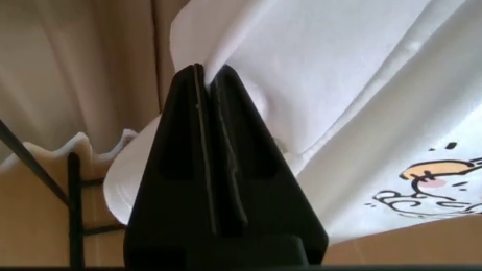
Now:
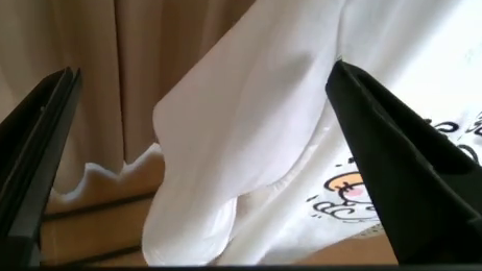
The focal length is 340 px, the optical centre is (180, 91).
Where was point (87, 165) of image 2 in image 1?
[124, 131]
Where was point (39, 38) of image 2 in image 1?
[76, 7]
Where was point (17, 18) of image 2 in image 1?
out of view
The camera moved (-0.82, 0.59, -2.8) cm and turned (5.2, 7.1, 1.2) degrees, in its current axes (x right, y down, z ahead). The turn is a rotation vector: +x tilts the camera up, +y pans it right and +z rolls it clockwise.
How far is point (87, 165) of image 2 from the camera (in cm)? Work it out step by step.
Same point in image 1: (124, 131)
Lens distortion: small
With the camera's turn undone = (124, 131) rotated by (-5.2, -7.1, -1.2) degrees = (80, 166)
Shift in x = 80 - 87 = -7 px, too small to triangulate
Estimated depth ≈ 127.2 cm
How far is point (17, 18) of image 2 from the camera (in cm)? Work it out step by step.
Same point in image 1: out of view, so can't triangulate
Estimated depth ≈ 65.6 cm
